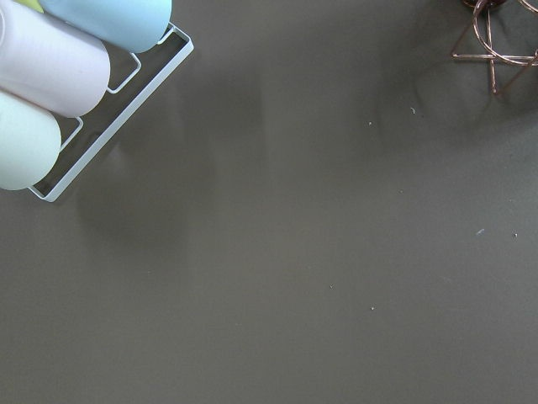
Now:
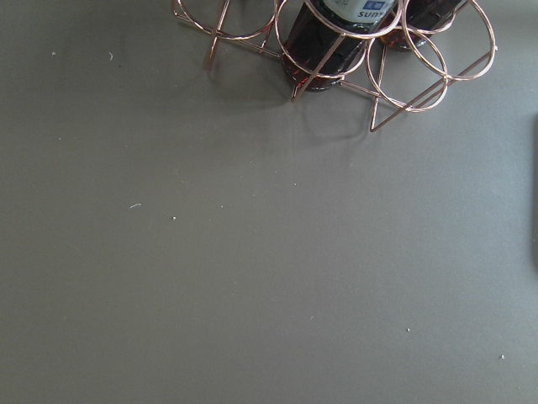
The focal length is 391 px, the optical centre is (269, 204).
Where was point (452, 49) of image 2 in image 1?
out of view
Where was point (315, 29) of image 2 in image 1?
out of view
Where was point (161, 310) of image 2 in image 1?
[535, 318]
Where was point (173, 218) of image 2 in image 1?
[515, 235]
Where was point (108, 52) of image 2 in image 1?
[410, 107]
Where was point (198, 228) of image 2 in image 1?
out of view
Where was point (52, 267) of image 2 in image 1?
[435, 297]
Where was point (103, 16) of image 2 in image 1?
[394, 78]
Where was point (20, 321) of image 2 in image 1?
[428, 346]
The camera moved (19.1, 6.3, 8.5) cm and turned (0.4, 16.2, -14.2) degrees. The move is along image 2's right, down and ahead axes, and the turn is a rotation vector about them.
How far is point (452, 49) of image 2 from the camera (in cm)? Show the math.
Same point in image 1: out of view, so can't triangulate
Estimated depth ≈ 46.5 cm
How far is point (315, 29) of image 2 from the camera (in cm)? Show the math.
Same point in image 1: out of view, so can't triangulate
Estimated depth ≈ 31.7 cm
